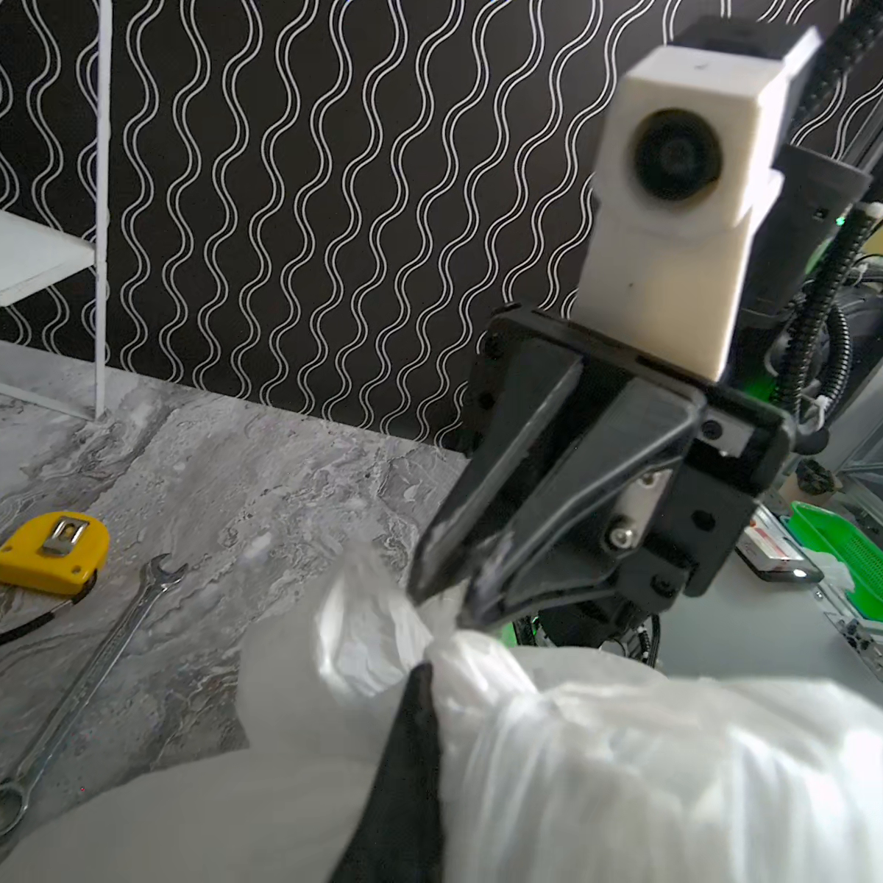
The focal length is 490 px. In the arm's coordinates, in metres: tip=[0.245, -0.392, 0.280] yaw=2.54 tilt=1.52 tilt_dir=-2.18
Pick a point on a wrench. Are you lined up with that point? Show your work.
Wrench: pixel (2, 807)
Going straight down, the gripper lands at: (444, 698)
Offset right in the image ≈ -0.149 m
Offset up in the image ≈ 0.074 m (measured parallel to the ground, though from here the point appears below the landing spot)
Image right, in the arm's axes = (cos(yaw), sin(yaw)) = (cos(2.54), sin(2.54)) = (-0.824, 0.566)
Image up, in the arm's axes = (-sin(yaw), cos(yaw)) = (-0.566, -0.824)
Move = offset right × image right + offset up × image up = -0.149 × (-0.824, 0.566) + 0.074 × (-0.566, -0.824) = (0.081, -0.145) m
New position = tip + move = (0.245, -0.392) + (0.081, -0.145) = (0.326, -0.537) m
Length of the move = √(0.081² + (-0.145)²) = 0.166 m
Lined up (within 0.02 m)? 0.166 ≥ 0.02, so no
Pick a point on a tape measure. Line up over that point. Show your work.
Tape measure: pixel (51, 556)
Going straight down, the gripper lands at: (444, 698)
Offset right in the image ≈ -0.203 m
Offset up in the image ≈ 0.195 m
Image right, in the arm's axes = (cos(yaw), sin(yaw)) = (cos(2.54), sin(2.54)) = (-0.824, 0.566)
Image up, in the arm's axes = (-sin(yaw), cos(yaw)) = (-0.566, -0.824)
Move = offset right × image right + offset up × image up = -0.203 × (-0.824, 0.566) + 0.195 × (-0.566, -0.824) = (0.057, -0.276) m
New position = tip + move = (0.245, -0.392) + (0.057, -0.276) = (0.302, -0.668) m
Length of the move = √(0.057² + (-0.276)²) = 0.282 m
Lined up already (within 0.02 m)? 0.282 ≥ 0.02, so no
